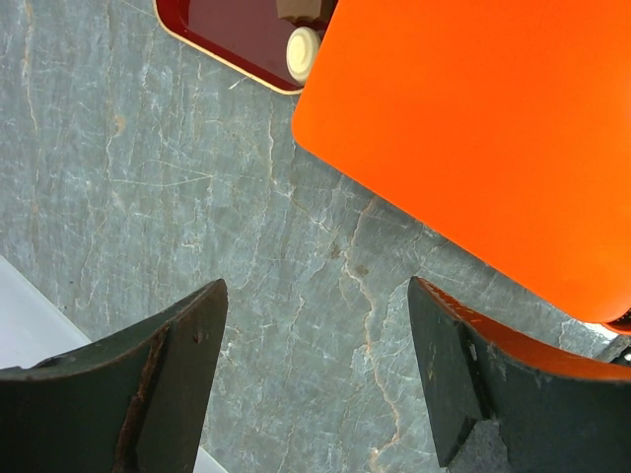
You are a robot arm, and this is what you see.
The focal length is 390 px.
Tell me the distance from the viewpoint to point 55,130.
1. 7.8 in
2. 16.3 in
2
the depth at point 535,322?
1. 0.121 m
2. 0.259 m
2
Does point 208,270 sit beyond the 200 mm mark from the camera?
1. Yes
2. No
1
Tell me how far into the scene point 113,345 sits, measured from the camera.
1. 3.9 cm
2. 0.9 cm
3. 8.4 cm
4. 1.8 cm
3
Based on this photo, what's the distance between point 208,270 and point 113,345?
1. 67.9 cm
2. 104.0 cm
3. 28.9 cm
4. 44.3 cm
3
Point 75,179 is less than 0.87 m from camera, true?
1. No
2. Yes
2
